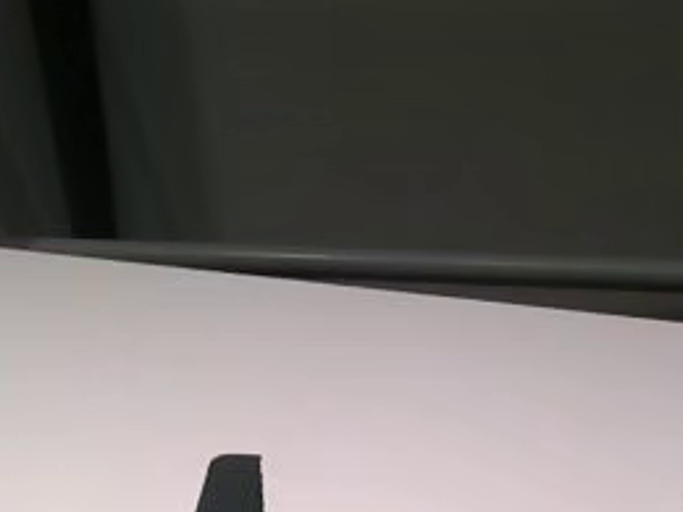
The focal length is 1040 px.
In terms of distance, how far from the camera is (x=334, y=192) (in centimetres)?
96.5

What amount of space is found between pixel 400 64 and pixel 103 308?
1.604ft

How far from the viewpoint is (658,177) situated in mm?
899

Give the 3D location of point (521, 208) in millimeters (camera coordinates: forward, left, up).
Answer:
(937, -163, 42)

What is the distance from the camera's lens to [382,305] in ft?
1.539

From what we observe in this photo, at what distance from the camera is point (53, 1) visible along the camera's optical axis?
0.968 metres

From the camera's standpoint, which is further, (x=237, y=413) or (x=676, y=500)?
(x=237, y=413)

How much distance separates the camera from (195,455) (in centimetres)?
37.0

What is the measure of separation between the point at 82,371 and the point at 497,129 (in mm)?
562

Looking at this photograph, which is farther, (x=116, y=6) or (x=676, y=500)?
(x=116, y=6)

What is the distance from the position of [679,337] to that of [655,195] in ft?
1.644

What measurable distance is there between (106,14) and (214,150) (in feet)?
0.487

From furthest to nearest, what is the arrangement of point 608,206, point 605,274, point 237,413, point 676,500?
point 608,206 → point 605,274 → point 237,413 → point 676,500

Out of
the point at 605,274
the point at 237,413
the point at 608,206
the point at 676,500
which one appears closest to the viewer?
the point at 676,500

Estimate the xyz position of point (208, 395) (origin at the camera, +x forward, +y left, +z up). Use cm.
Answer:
(40.5, 5.1, -5.5)

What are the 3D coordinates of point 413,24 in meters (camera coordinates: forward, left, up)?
(0.882, -0.061, 0.190)

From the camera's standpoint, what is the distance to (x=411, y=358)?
42.4 centimetres

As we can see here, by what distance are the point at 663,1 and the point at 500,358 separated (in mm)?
519

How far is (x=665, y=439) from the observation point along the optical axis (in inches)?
14.41

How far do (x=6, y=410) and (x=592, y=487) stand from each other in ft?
0.727

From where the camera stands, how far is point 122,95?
97.7 centimetres

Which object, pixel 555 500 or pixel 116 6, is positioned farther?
pixel 116 6

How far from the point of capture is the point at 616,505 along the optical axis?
33.3 centimetres
